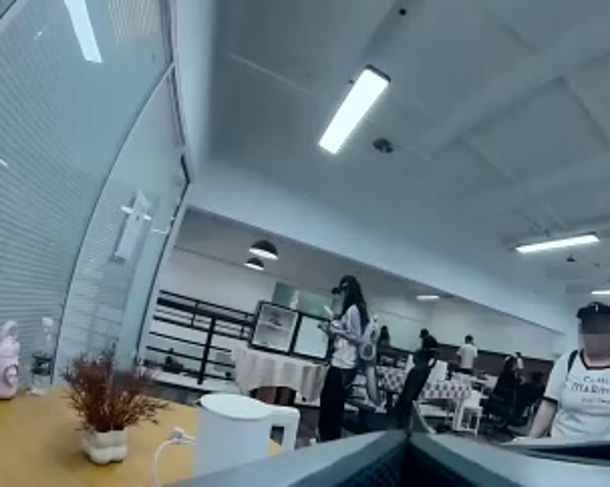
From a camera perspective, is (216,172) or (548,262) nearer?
(216,172)

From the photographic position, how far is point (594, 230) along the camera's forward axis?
3266mm

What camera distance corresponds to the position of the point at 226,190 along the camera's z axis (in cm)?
397.9

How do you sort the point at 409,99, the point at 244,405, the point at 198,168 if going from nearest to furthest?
1. the point at 244,405
2. the point at 409,99
3. the point at 198,168

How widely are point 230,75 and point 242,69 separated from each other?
0.279 metres

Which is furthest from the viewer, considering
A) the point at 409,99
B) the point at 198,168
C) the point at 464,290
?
the point at 464,290

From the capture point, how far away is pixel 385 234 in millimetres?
4479

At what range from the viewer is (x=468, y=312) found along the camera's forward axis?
200.48 inches

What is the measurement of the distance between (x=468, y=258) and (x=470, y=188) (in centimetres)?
138.6

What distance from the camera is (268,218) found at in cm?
406.8

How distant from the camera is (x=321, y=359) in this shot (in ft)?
10.495

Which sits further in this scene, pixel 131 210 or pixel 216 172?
pixel 216 172

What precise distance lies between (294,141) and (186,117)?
6.527 feet

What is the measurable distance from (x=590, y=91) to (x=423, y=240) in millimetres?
3162

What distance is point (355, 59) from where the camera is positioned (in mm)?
2900

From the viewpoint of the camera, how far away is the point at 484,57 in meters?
2.291

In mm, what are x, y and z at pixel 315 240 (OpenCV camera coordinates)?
(129, -43, 4188)

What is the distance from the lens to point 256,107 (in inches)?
157.46

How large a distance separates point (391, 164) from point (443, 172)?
770 millimetres

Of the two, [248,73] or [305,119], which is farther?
[305,119]

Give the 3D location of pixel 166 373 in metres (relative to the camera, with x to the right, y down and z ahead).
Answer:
(-1.834, 1.559, 3.724)

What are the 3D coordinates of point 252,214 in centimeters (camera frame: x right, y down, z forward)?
(-66.2, -36.9, 402.1)

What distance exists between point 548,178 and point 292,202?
346.6 cm
